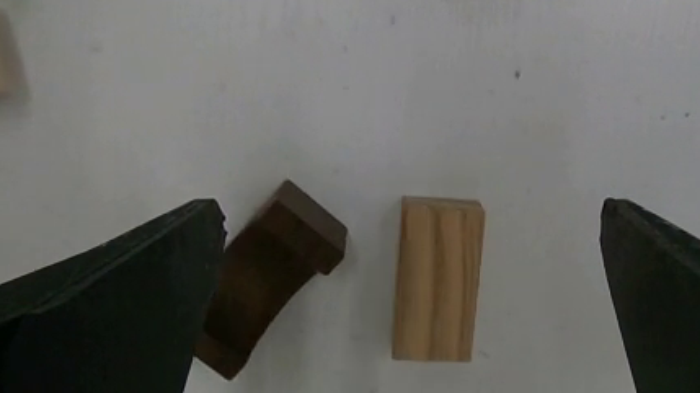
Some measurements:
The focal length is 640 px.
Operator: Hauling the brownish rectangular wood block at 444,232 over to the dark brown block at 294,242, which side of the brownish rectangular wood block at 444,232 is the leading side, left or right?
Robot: Left
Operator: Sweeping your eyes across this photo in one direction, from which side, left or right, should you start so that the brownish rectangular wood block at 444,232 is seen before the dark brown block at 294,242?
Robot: Right
